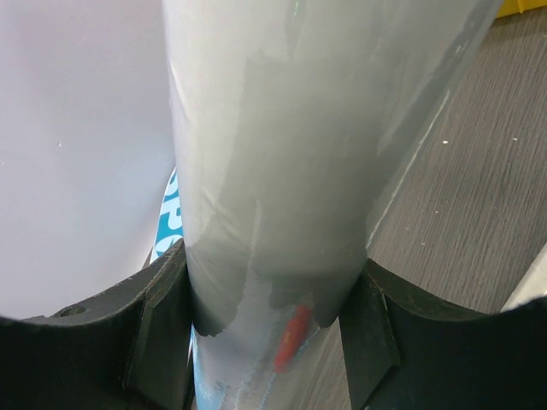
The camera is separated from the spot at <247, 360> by 11.7 cm.
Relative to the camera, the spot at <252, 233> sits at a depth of 7.4 cm.
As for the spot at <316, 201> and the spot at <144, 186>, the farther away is the spot at <144, 186>.
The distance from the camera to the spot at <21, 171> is 56.5 cm.
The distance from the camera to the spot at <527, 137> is 29.8 cm.
